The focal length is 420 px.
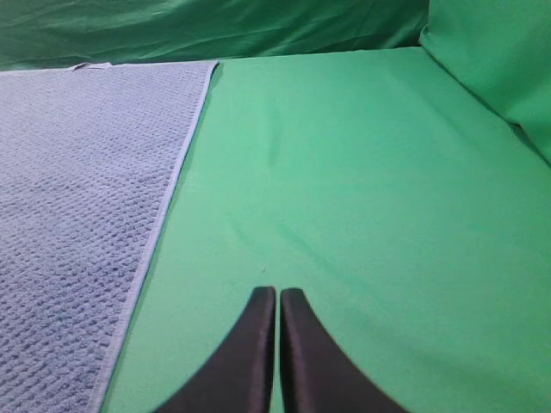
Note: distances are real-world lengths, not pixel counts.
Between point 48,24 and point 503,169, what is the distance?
2.256ft

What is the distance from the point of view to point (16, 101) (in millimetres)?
582

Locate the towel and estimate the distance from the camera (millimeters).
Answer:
(77, 199), 395 millimeters

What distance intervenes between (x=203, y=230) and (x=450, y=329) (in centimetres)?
19.5

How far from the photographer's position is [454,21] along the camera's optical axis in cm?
54.4

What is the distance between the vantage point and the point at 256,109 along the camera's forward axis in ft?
1.685

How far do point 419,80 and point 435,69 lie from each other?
0.138 feet

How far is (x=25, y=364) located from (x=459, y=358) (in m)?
0.259

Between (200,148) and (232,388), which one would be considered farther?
(200,148)

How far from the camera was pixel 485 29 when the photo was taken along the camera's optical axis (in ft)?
1.542

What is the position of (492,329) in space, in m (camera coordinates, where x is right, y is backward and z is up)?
(0.132, -0.260, -0.080)

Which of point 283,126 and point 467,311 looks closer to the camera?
point 467,311

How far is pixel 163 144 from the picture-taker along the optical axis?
1.514ft

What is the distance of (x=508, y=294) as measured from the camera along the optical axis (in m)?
0.279

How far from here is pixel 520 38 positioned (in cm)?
40.5

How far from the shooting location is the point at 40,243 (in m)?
0.348

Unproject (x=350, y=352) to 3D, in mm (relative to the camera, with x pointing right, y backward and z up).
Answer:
(45, -255, -93)

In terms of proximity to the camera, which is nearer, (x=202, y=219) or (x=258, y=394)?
(x=258, y=394)
